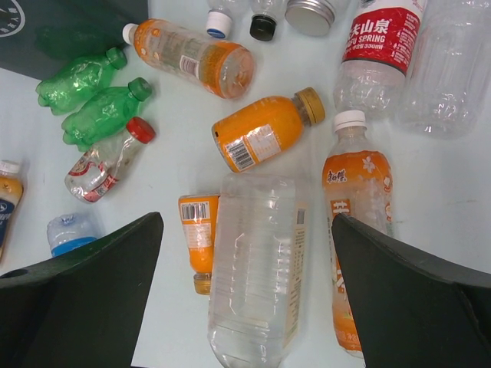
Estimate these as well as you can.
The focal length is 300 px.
- The gripper needs to line up with the orange tea bottle at (213, 63); what side-to-side move does that take (meters)?
= left: 0.039
- How far ahead, along the approach direction, is the orange tea bottle at (213, 63) from the gripper fingers (meters)? Number only.
= 0.242
